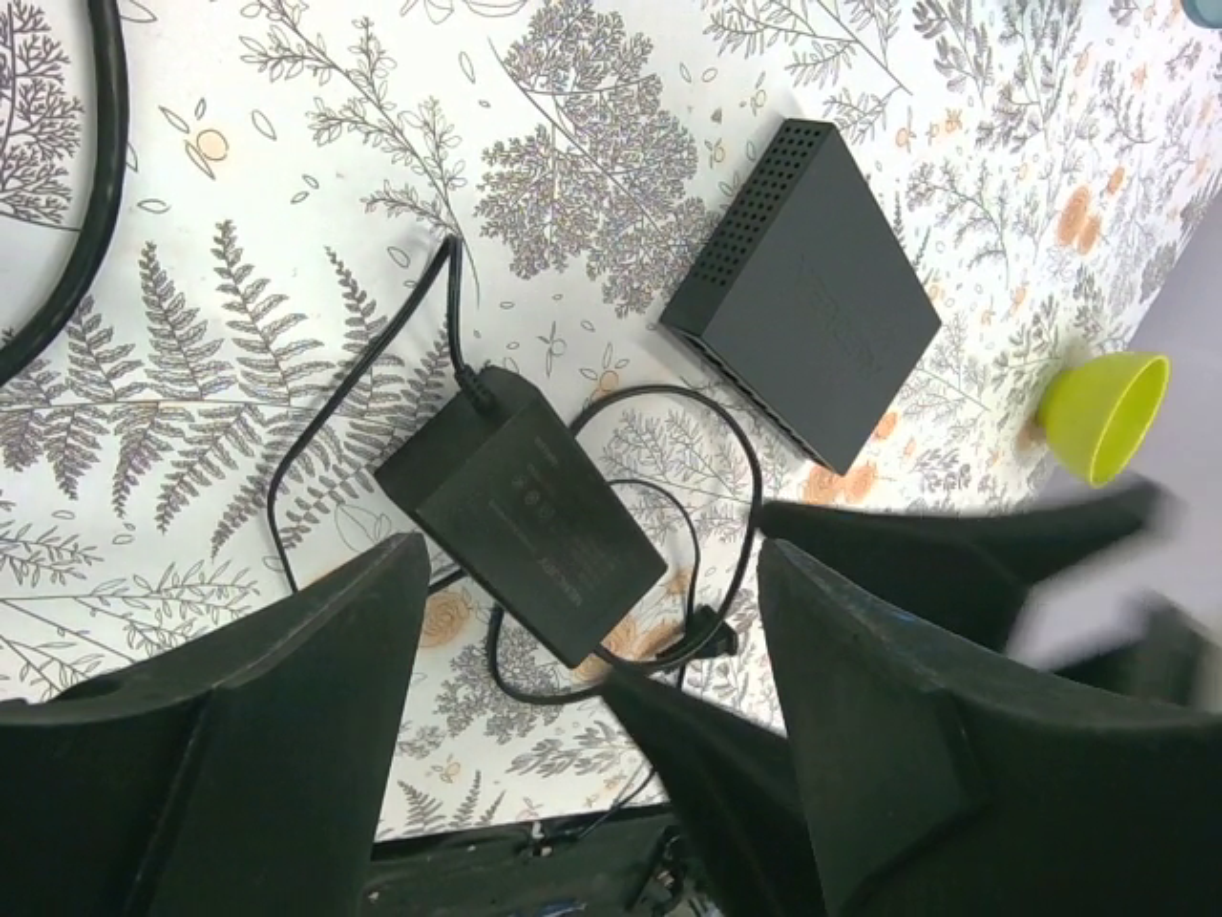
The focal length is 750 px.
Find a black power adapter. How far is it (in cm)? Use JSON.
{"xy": [520, 512], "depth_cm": 25.3}
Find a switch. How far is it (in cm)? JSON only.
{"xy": [802, 287], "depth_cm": 31.7}
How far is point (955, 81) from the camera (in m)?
0.365
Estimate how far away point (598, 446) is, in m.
0.318
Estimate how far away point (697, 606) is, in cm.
41.6
